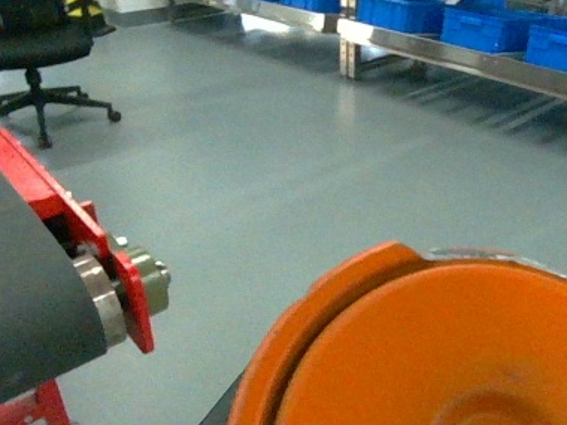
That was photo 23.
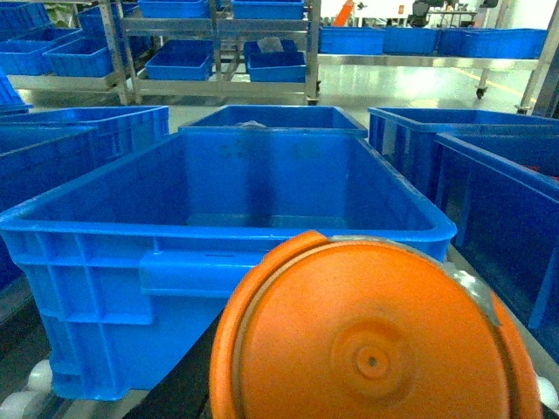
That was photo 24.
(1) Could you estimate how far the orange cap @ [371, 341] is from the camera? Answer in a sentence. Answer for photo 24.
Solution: It's 7.1 centimeters away.
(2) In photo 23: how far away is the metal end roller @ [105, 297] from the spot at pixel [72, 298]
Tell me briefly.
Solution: ~2.6 centimeters
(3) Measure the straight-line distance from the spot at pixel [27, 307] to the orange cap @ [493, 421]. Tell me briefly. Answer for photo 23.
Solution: 47.2 centimeters or so.
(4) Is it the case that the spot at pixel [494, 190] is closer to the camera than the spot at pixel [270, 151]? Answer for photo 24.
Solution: yes
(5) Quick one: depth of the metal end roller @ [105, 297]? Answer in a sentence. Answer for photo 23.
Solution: I'd say 51.3 centimeters.
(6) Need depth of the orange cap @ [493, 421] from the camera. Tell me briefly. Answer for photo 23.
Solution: About 7.2 centimeters from the camera.
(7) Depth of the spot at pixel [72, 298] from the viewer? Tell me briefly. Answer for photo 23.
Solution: About 49.9 centimeters from the camera.
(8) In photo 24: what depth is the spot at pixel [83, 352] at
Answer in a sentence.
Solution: The camera is 27.7 centimeters from the spot at pixel [83, 352].
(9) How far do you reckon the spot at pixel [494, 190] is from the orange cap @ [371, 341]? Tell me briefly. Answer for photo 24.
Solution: Approximately 46.1 centimeters.
